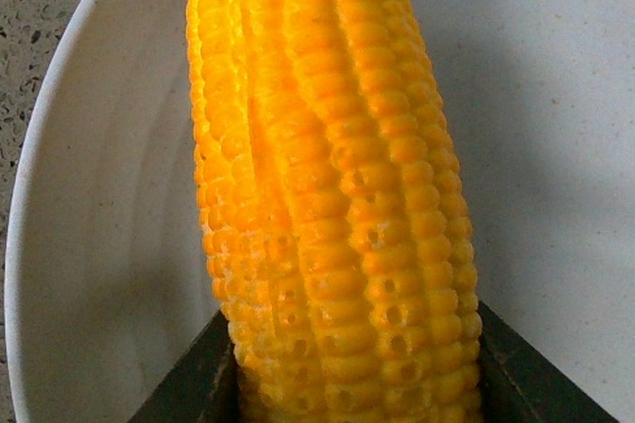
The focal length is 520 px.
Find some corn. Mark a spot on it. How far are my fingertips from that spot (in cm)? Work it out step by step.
Where the fingertips would meet: at (348, 302), depth ~ 10.0 cm
Corn: at (337, 231), depth ~ 7.4 cm
Ahead = object depth - fingertip depth = 7.4 - 10.0 = -2.6 cm
Right of the fingertips ~ -0.4 cm
Down from the fingertips ~ -1.6 cm
Total distance = sqrt(ahead**2 + right**2 + down**2) = sqrt((-2.6)**2 + (-0.4)**2 + (-1.6)**2) = 3.1 cm
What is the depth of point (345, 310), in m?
0.07
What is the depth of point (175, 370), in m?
0.07
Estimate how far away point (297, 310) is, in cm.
7.3
